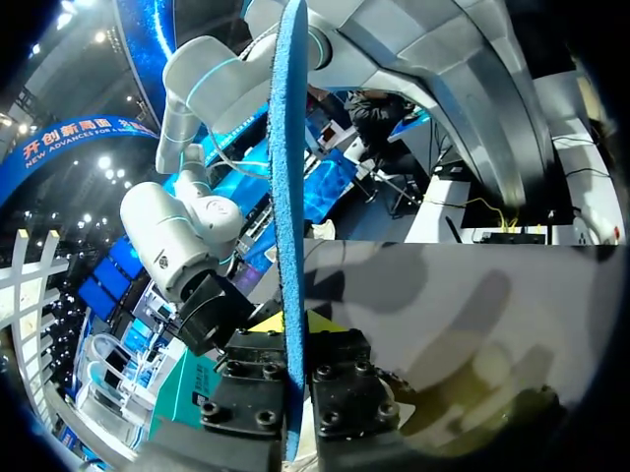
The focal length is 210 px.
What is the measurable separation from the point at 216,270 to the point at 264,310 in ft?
0.294

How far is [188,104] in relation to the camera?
0.246 m

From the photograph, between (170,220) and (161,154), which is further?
(161,154)

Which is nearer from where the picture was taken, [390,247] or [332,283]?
[390,247]

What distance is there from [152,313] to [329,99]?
319.03 inches

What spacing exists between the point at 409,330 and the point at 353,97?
1290 millimetres

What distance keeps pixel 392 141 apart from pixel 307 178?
1.611 meters

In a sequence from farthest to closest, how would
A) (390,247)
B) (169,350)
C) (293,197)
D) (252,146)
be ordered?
(169,350) → (252,146) → (390,247) → (293,197)

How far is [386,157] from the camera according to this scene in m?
1.316

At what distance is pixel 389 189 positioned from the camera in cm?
214.4

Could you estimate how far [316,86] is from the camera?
1.397 ft

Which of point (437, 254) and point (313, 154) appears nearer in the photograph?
point (437, 254)

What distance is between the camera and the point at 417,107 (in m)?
0.874

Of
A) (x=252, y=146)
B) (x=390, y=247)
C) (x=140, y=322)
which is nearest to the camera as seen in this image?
(x=390, y=247)

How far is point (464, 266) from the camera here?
0.774 ft

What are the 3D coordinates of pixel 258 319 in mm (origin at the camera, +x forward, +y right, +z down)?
(220, -56, 96)

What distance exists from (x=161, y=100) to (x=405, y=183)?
5068 mm

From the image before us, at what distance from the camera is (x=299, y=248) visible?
0.200 ft

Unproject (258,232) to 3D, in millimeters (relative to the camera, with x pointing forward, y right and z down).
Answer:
(2398, -577, -31)

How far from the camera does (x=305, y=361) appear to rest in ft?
0.229

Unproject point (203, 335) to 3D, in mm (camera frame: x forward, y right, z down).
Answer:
(150, -91, 88)

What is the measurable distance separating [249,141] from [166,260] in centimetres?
272.4

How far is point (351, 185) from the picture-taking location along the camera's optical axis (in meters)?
2.929
